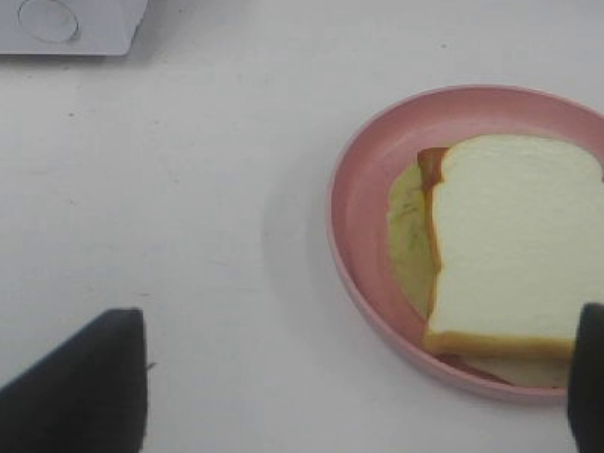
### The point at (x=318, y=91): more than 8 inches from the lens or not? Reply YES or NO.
YES

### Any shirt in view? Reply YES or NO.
NO

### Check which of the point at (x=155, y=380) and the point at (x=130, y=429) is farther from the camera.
The point at (x=155, y=380)

